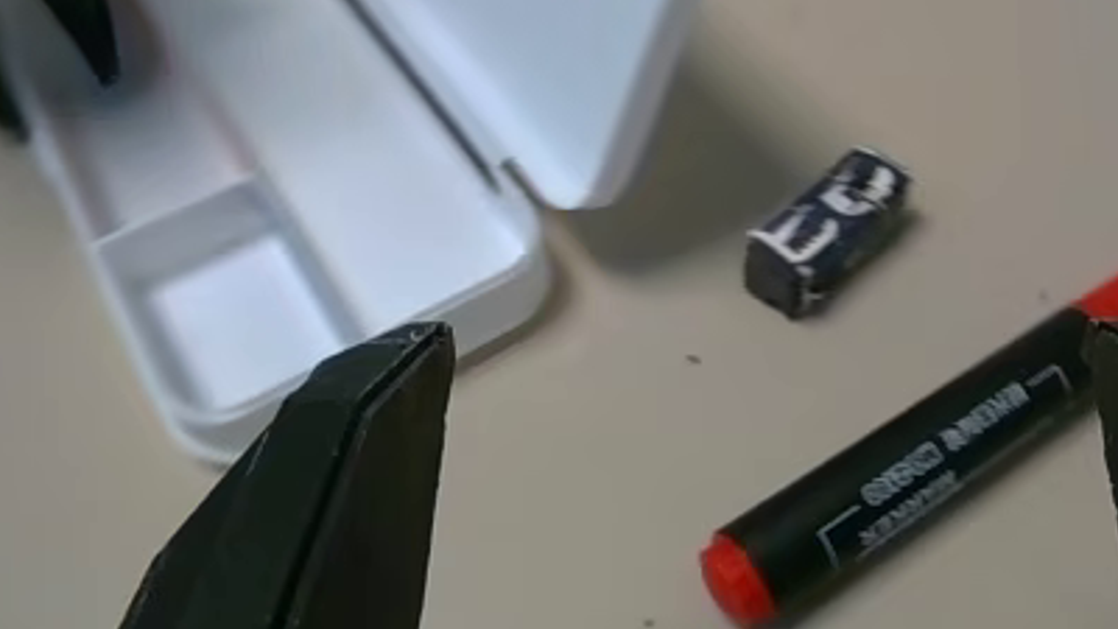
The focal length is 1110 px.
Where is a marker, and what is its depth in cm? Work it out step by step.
Pixel: (823, 529)
Opposite edges: (929, 394), (980, 471)
Apparent size = √((980 − 929)² + (471 − 394)²) = 92 px
Actual size ≈ 1.7 cm
Distance = focal length × actual size / apparent size = 1110 × 1.7 / 92 = 20.5 cm
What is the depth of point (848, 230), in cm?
24.3
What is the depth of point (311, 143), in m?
0.28
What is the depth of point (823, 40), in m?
0.30
